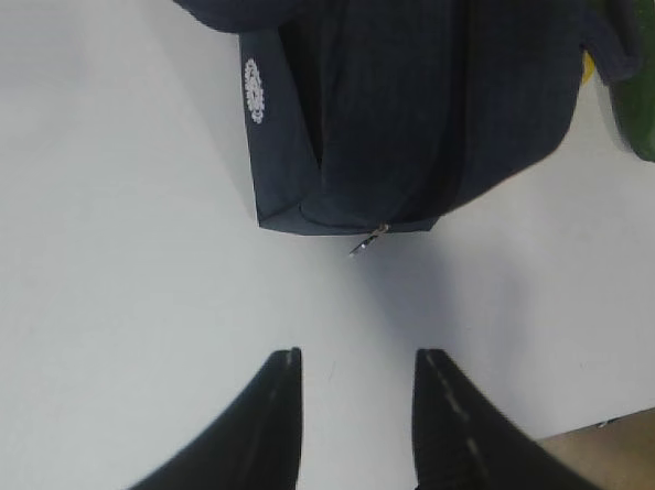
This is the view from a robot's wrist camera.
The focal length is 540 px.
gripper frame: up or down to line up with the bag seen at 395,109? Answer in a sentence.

In the end effector's frame, the vertical direction toward the bag seen at 395,109 is up.

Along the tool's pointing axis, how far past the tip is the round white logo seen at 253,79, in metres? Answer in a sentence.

Only counting the approach direction, the round white logo seen at 253,79 is forward of the fingertip plane by 0.220 metres.

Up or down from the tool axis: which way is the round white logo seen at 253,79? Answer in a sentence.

For pointing at the round white logo seen at 253,79, the required vertical shift in the tool frame is up.

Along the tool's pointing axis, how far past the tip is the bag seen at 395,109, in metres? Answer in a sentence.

Only counting the approach direction, the bag seen at 395,109 is forward of the fingertip plane by 0.106 metres.

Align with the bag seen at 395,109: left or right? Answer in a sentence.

Compared with the jaws, the bag seen at 395,109 is off to the right.

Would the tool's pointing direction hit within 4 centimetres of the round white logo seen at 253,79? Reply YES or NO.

NO.

